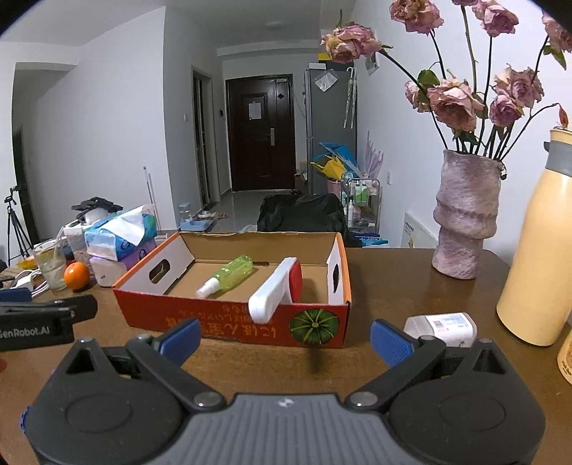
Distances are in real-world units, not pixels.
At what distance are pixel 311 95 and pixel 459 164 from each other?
8.794ft

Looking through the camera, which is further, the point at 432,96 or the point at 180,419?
the point at 432,96

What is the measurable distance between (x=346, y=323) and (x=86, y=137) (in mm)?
3484

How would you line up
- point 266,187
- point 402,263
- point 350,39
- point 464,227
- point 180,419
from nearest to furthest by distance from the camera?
point 180,419, point 350,39, point 464,227, point 402,263, point 266,187

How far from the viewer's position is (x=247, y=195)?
4.415 m

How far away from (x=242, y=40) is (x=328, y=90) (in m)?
2.183

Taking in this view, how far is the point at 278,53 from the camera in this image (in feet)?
11.751

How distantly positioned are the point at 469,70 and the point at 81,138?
11.897ft

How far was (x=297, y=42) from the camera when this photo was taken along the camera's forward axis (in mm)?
3323

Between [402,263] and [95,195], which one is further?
[95,195]

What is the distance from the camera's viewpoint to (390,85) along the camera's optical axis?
1411 mm

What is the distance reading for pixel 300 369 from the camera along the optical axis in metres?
0.294

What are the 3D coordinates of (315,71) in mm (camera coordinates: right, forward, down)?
(308, 2383, -2041)

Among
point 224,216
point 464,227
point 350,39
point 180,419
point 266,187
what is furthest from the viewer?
point 266,187

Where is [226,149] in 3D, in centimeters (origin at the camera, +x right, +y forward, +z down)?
(-108.4, 441.4, -194.6)

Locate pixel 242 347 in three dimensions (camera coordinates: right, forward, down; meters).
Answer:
(-0.058, 0.330, 0.115)

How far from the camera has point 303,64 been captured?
144.92 inches

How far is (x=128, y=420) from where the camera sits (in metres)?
0.042

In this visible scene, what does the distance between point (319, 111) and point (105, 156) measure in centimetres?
248.2

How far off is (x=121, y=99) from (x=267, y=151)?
9.116 feet

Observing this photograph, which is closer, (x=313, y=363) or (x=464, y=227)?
(x=313, y=363)

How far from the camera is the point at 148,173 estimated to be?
248.6cm

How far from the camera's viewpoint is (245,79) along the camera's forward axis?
385.3 cm
